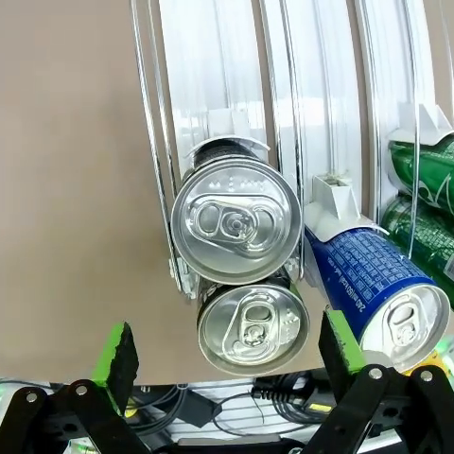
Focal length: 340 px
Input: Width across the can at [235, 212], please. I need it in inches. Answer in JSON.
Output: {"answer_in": 2.0}
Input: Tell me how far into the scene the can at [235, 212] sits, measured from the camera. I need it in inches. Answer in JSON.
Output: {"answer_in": 5.2}
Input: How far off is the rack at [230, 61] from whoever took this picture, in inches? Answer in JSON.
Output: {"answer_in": 8.6}
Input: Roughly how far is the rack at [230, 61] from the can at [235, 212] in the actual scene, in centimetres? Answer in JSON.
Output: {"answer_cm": 14.1}
